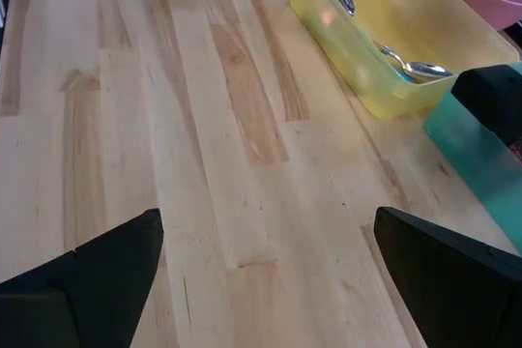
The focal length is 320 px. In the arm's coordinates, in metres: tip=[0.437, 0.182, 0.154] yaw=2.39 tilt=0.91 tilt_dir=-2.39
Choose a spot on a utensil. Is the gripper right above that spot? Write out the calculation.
Utensil: pixel (426, 72)
Where the gripper would land: (243, 301)
Error right in the image ≈ 0.232 m
Error up in the image ≈ 0.276 m
Image right, in the arm's axes = (cos(yaw), sin(yaw)) = (cos(2.39), sin(2.39)) = (-0.731, 0.683)
Image up, in the arm's axes = (-sin(yaw), cos(yaw)) = (-0.683, -0.731)
Move = error right · image right + error up · image up = 0.232 · (-0.731, 0.683) + 0.276 · (-0.683, -0.731) = (-0.358, -0.043) m
Target = tip + move = (0.437, 0.182) + (-0.358, -0.043) = (0.079, 0.139) m
Distance to move = √((-0.358)² + (-0.043)²) = 0.361 m
Lined up (within 0.02 m)? 0.361 ≥ 0.02, so no
